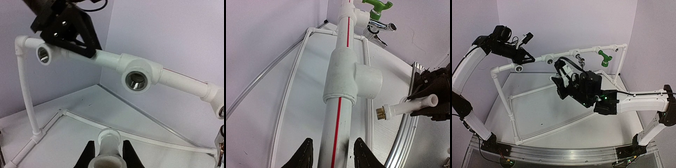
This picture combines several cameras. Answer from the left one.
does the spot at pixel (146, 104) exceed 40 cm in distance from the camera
yes
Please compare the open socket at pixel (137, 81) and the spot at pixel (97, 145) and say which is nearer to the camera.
That would be the open socket at pixel (137, 81).
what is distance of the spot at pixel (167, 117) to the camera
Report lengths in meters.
0.618 m or so.
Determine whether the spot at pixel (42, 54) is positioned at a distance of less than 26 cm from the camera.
yes
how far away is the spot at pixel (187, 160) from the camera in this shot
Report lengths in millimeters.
About 403 mm from the camera.
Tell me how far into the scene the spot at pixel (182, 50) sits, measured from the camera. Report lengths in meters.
0.481 m, roughly.
